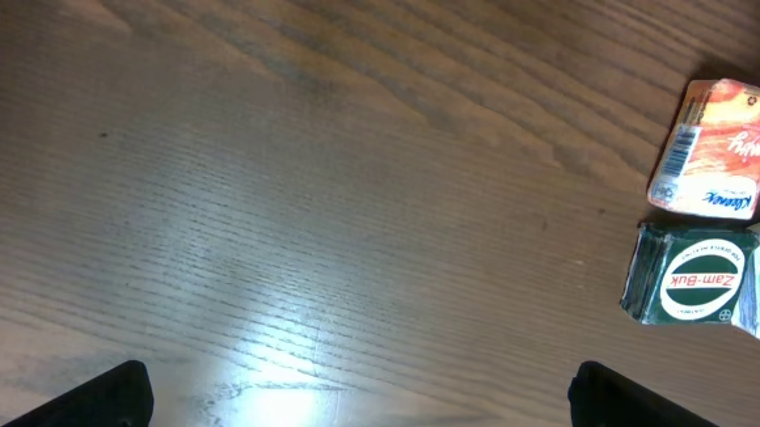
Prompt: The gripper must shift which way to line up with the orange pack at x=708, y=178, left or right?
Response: right

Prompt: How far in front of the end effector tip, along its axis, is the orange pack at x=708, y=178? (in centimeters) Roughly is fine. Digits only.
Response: 16

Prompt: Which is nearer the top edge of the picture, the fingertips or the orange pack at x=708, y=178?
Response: the orange pack at x=708, y=178

